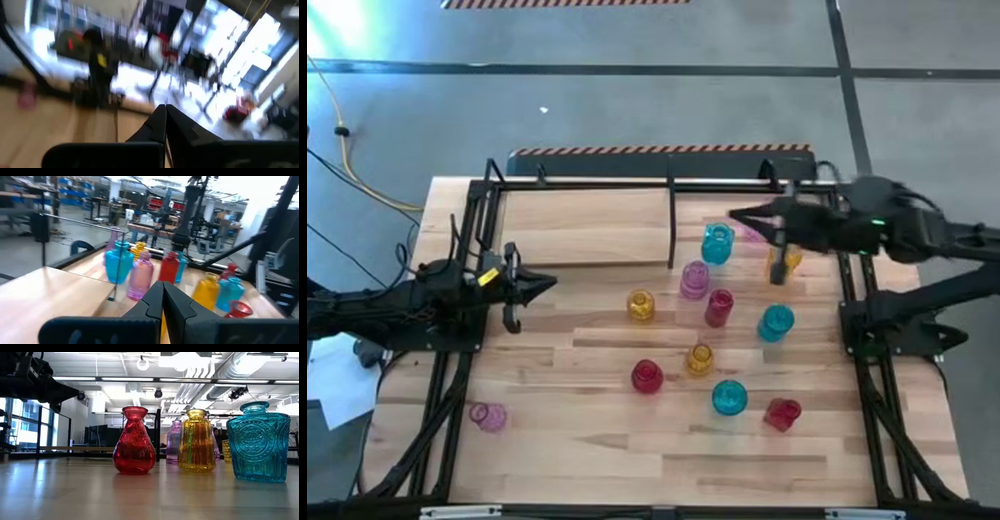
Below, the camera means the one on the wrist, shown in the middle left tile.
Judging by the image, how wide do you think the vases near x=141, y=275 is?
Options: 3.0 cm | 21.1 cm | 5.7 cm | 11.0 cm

5.7 cm

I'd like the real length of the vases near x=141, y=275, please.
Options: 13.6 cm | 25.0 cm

13.6 cm

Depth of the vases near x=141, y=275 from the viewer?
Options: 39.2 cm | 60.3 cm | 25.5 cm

39.2 cm

